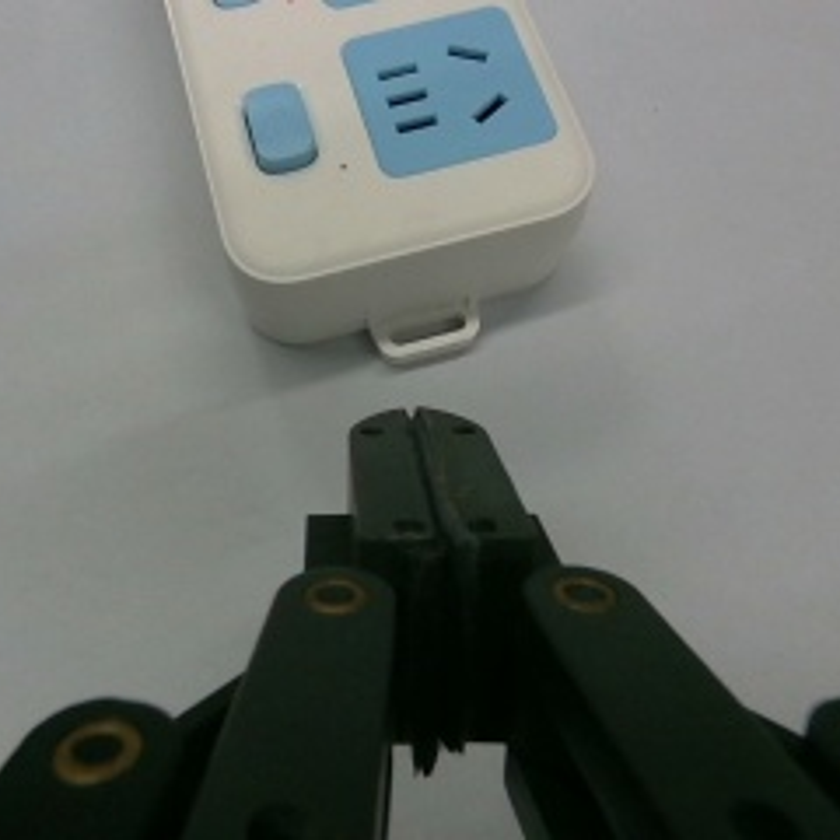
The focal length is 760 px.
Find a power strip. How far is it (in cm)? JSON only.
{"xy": [397, 159], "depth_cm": 14.1}
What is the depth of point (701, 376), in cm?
15.7
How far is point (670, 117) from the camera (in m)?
0.178
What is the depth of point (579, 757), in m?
0.060
